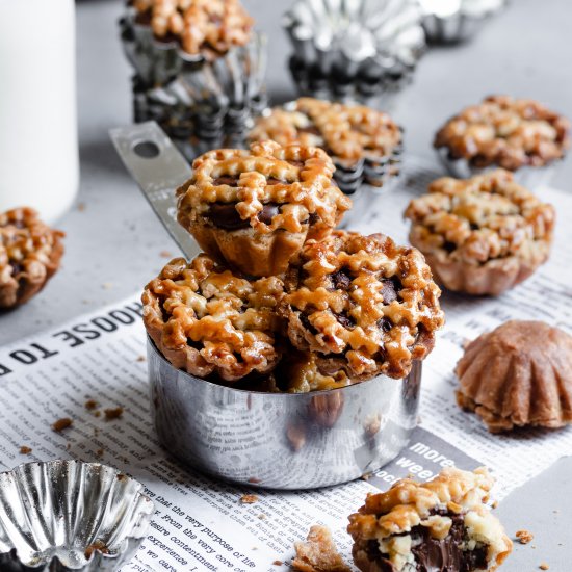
Would the mini tart with lattice top at pixel (260, 204) make it through a 5 inches-wide passage? (Y/N)
Y

